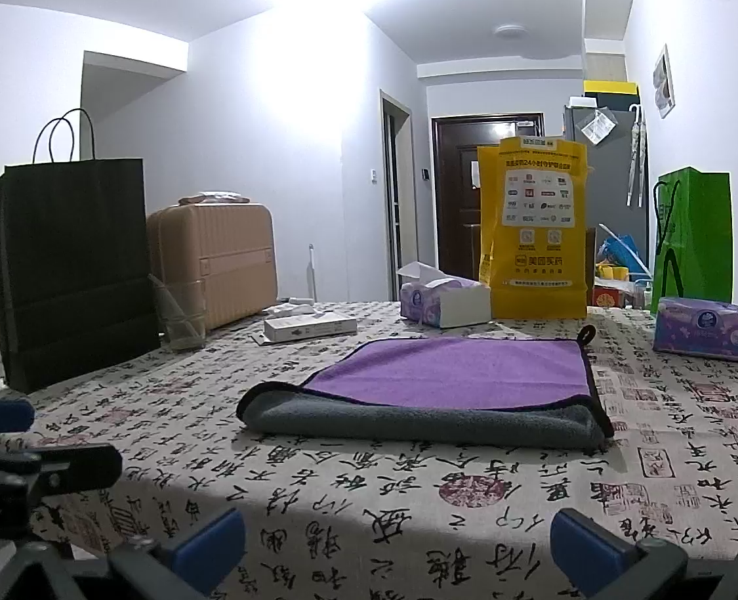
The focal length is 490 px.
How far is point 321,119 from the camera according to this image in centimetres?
323.7

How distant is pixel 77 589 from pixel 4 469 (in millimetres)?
106

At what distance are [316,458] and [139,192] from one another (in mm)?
598

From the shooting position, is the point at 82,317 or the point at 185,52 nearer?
the point at 82,317

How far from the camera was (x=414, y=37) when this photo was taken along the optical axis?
13.219 ft

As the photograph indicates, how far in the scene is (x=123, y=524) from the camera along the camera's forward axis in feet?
1.066

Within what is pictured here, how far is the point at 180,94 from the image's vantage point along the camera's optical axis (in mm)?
3591

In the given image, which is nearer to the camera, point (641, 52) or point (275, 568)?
point (275, 568)

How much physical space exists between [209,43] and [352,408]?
4.015 meters

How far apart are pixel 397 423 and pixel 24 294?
55.5 centimetres

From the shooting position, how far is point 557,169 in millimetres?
744

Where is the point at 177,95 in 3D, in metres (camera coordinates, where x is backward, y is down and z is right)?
(-3.604, -1.763, -1.584)

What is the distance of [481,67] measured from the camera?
4567mm

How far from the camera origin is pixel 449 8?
344.5 cm

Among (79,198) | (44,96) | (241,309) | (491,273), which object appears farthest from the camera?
(44,96)

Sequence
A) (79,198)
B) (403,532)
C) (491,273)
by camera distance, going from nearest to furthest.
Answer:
(403,532), (79,198), (491,273)

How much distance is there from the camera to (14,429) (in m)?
0.220

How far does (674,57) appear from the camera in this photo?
1.805 m

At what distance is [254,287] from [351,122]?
8.955 feet

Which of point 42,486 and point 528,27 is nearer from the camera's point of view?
point 42,486

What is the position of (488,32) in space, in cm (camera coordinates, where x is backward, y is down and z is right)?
(-386.1, -248.1, 100.2)

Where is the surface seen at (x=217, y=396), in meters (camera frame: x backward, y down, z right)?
(-0.490, 0.097, -0.161)

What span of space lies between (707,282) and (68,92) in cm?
339.7
